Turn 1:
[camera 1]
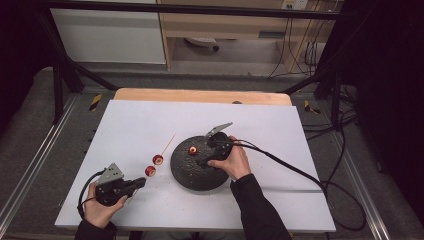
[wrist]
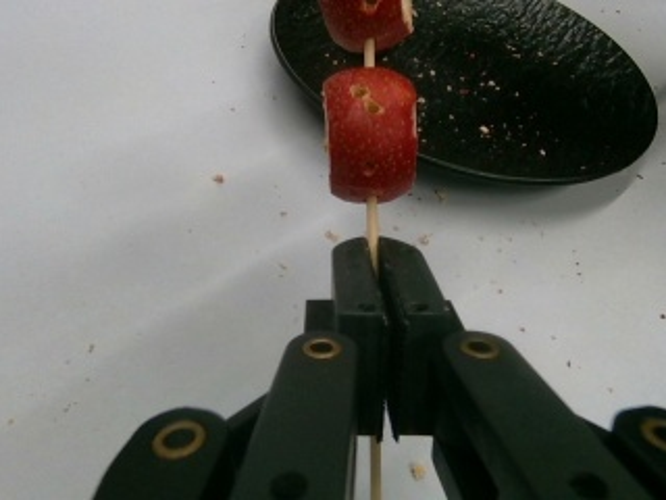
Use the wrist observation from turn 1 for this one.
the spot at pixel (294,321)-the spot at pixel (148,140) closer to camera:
spot at pixel (294,321)
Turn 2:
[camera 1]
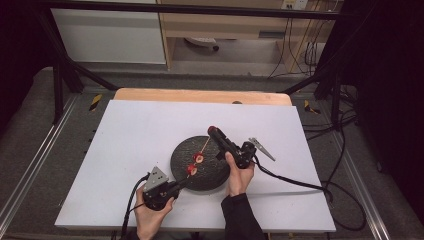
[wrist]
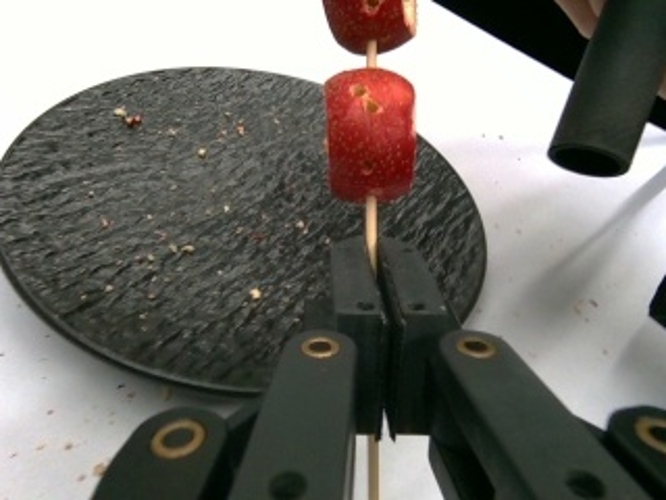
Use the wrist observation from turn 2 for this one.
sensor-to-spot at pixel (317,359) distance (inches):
2.7
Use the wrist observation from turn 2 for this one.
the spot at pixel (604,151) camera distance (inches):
5.1
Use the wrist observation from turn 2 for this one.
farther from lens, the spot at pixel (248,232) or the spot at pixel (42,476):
spot at pixel (248,232)
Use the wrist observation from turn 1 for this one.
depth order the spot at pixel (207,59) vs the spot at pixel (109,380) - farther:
spot at pixel (207,59)
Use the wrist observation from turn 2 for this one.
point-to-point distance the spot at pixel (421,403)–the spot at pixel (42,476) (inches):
4.5
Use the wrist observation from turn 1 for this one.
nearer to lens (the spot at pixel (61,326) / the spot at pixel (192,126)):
spot at pixel (61,326)
